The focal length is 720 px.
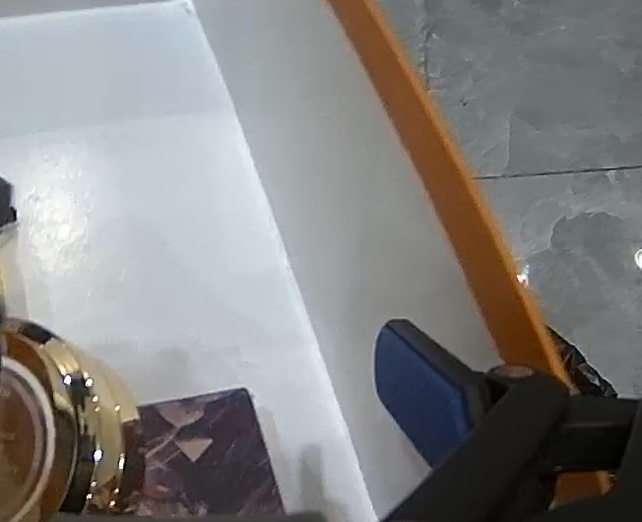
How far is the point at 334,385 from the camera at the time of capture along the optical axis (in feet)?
0.811

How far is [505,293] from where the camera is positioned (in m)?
0.152

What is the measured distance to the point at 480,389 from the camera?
0.363ft

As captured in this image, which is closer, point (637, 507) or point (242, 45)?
point (637, 507)

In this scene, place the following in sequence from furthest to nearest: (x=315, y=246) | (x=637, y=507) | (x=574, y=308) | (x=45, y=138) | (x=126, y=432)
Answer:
(x=574, y=308), (x=45, y=138), (x=315, y=246), (x=126, y=432), (x=637, y=507)

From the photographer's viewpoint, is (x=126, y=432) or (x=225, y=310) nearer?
(x=126, y=432)

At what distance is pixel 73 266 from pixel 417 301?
12.7cm

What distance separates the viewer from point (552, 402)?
10.1 centimetres

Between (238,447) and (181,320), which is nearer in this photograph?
(238,447)

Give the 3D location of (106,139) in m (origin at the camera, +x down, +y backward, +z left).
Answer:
(-0.047, -0.278, 0.083)

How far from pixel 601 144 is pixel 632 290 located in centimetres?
22.8

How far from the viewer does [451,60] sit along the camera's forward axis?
973 millimetres

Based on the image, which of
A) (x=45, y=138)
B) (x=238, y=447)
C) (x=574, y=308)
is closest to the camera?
(x=238, y=447)

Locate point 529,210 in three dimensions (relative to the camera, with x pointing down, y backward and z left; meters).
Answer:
(-0.055, -0.867, -0.252)

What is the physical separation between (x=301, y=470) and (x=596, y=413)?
0.487 ft

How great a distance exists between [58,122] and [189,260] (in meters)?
0.080

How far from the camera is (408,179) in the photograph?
181 mm

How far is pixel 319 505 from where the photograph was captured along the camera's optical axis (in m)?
0.227

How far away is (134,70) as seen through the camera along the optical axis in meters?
0.298

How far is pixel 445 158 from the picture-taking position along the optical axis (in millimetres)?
164

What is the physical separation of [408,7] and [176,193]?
2.734 ft

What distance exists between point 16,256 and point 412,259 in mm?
142

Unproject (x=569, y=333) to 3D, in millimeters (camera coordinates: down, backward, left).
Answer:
(85, -789, -277)
